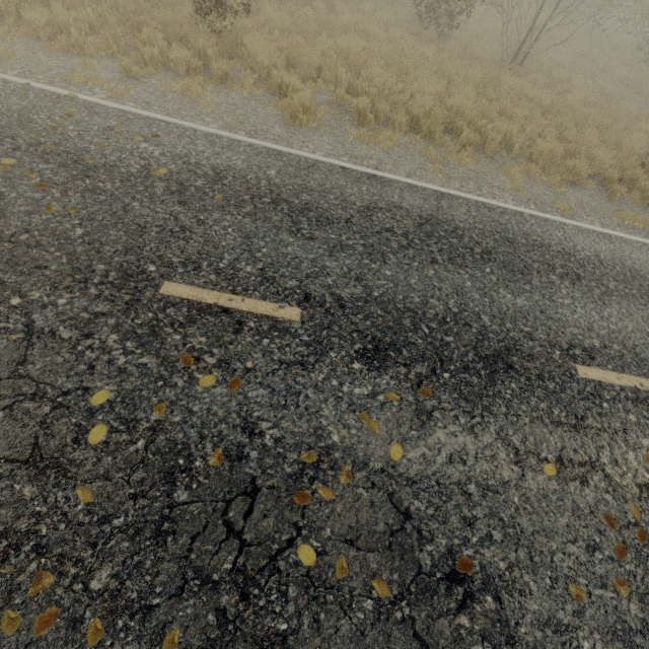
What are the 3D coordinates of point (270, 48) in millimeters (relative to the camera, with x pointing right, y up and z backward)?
(-1245, 6343, -7449)

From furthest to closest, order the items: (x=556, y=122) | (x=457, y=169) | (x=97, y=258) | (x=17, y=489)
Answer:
1. (x=556, y=122)
2. (x=457, y=169)
3. (x=97, y=258)
4. (x=17, y=489)

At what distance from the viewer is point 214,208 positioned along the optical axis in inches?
172

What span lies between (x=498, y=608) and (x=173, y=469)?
109 inches

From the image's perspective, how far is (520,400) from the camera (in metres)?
3.60

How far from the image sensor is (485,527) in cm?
281

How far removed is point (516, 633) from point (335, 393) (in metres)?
2.26

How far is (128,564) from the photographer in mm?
2232

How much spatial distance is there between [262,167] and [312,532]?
197 inches

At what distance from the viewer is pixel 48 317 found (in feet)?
9.97

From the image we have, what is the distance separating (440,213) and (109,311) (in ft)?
16.5

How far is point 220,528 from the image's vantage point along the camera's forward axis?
2.44 m

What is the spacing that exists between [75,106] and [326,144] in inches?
165

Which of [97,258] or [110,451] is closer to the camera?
[110,451]

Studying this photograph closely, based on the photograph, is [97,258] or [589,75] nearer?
[97,258]

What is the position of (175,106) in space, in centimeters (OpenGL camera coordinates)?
(-280, 410, -611)

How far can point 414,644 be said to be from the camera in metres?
2.31

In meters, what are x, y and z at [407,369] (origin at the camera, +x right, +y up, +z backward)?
(0.90, -0.49, -3.52)

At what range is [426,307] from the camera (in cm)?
410

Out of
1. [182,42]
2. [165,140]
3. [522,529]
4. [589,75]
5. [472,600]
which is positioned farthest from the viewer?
[589,75]

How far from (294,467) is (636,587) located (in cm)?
312

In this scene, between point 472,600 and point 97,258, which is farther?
point 97,258

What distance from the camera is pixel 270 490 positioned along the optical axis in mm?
2635
